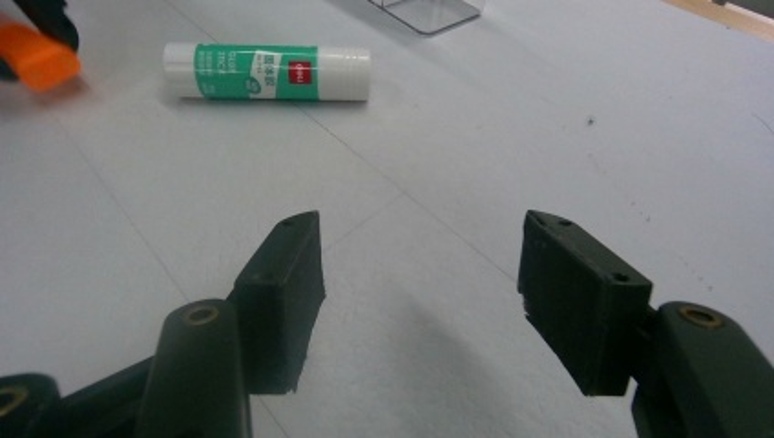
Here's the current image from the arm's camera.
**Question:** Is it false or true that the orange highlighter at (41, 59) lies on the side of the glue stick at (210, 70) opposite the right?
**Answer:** True

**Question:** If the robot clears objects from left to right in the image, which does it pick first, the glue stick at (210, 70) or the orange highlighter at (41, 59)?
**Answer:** The orange highlighter

